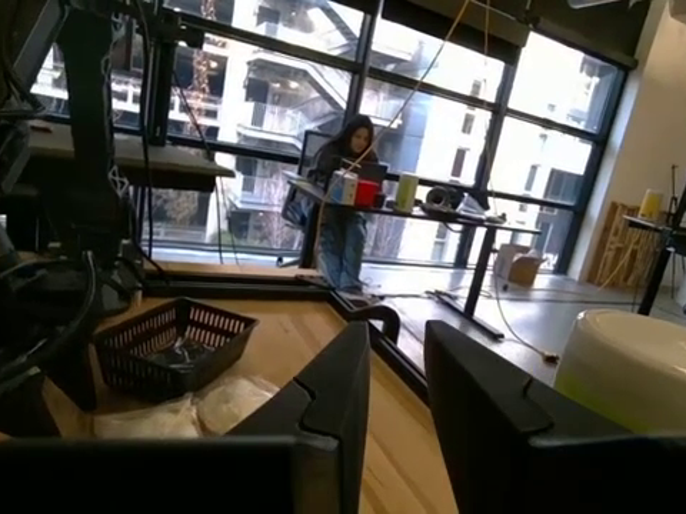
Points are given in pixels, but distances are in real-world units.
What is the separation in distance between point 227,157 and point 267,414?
3509 millimetres

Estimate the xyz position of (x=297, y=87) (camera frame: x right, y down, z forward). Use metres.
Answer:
(-0.332, -1.255, 3.453)

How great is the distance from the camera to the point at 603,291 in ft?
16.149

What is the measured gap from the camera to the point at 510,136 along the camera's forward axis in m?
4.220

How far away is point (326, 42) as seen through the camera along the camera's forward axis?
11.318ft

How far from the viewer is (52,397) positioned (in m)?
0.436

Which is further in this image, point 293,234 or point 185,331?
point 293,234

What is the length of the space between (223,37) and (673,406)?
352.0cm

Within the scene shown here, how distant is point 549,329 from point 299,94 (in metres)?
2.601

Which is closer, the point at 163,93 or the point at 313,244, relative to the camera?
the point at 163,93

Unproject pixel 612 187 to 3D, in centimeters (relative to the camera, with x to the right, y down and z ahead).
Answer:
(260.3, -66.8, 437.4)

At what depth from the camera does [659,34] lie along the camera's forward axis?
4.070 metres

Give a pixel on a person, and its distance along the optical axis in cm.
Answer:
[345,246], 290.5 cm

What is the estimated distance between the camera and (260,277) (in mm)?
831

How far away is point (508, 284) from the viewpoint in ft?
14.311

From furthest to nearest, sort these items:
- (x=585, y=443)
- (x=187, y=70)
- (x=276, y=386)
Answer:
(x=187, y=70), (x=276, y=386), (x=585, y=443)

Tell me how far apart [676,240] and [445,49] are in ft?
7.329

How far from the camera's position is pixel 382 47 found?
3.600 metres
